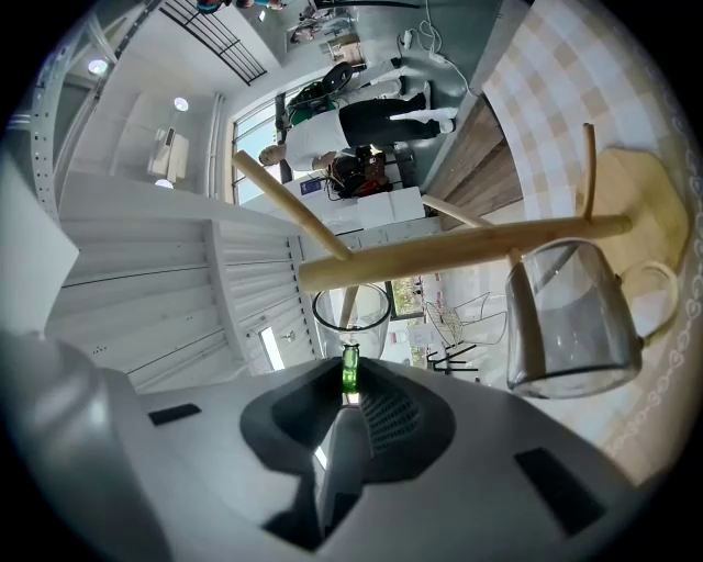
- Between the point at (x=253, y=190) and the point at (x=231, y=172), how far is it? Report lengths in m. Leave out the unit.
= 1.37
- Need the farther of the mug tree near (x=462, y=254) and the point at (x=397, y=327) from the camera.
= point at (x=397, y=327)
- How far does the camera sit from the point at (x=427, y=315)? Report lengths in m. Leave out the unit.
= 2.99
